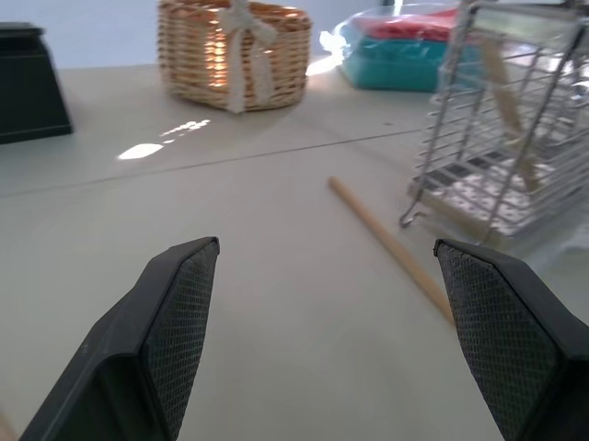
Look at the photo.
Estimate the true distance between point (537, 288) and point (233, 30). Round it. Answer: 40 centimeters
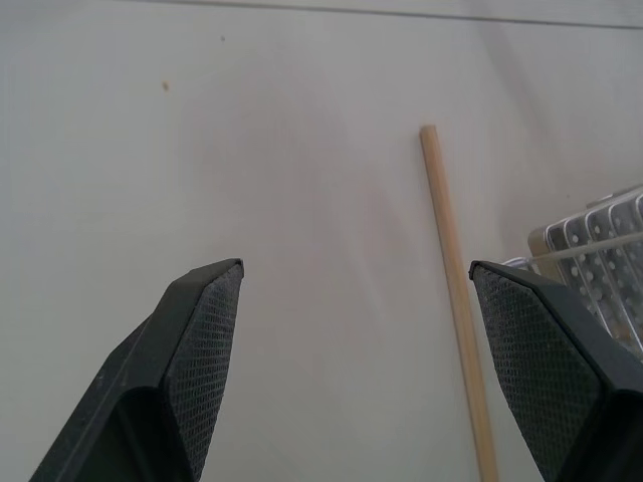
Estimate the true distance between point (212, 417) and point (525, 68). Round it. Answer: 27 centimeters
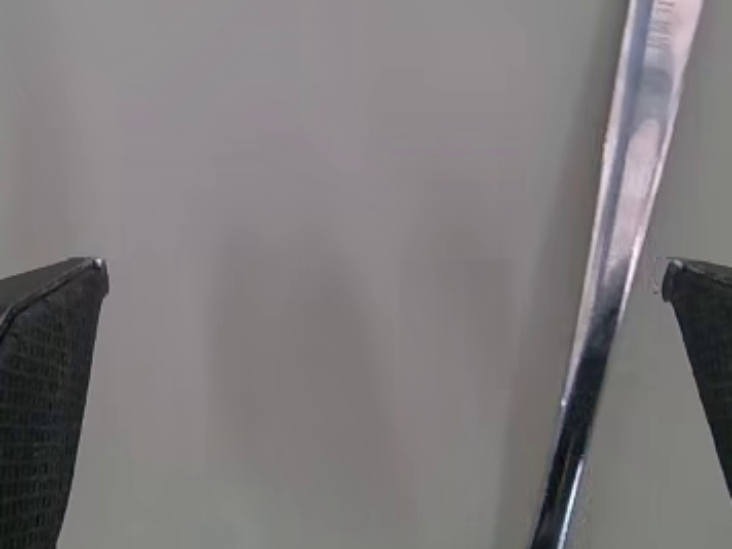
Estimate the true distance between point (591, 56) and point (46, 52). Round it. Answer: 11 centimeters
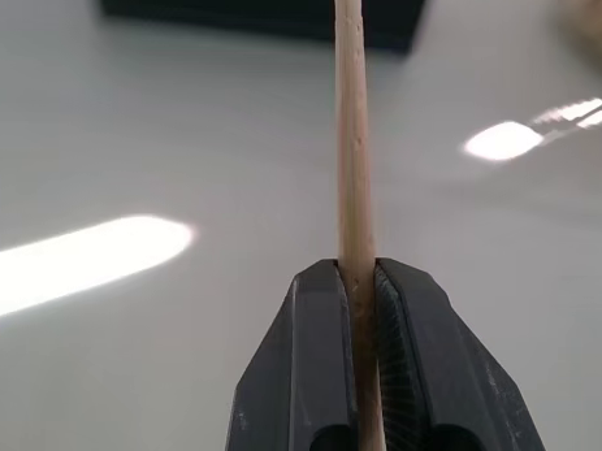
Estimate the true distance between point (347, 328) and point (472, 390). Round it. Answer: 2 centimeters
